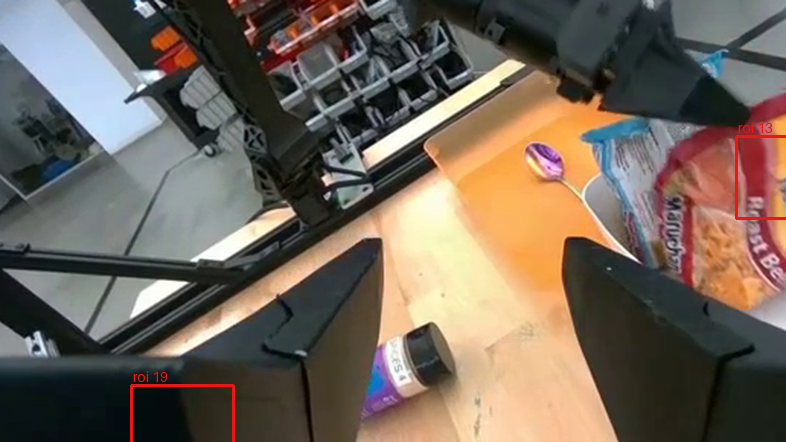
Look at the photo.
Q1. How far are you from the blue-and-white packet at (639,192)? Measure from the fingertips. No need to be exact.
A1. roughly 10 in

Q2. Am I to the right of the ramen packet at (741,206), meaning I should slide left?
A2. no

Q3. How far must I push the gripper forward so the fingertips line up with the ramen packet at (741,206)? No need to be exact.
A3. roughly 6 in

